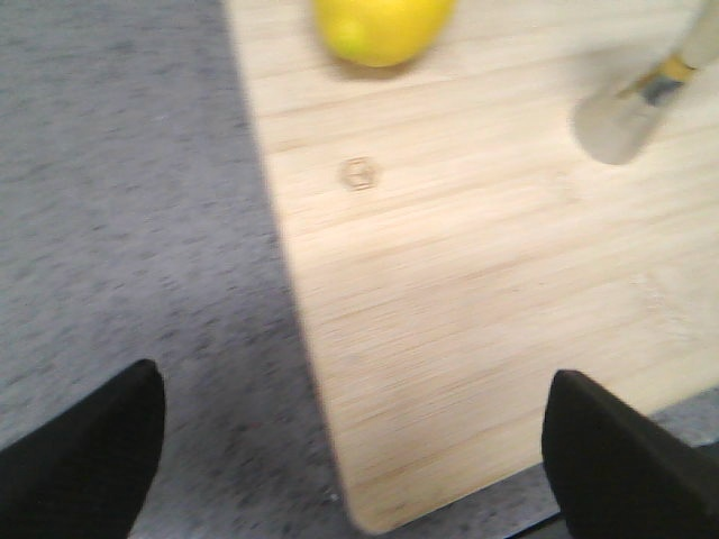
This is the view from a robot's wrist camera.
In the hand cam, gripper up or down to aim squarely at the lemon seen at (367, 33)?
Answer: Up
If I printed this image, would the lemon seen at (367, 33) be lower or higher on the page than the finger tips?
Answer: Higher
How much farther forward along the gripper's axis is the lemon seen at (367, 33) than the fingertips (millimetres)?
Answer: 152 millimeters
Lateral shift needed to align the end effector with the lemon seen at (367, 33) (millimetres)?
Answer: 6 millimeters to the right
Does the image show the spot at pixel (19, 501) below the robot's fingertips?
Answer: Yes
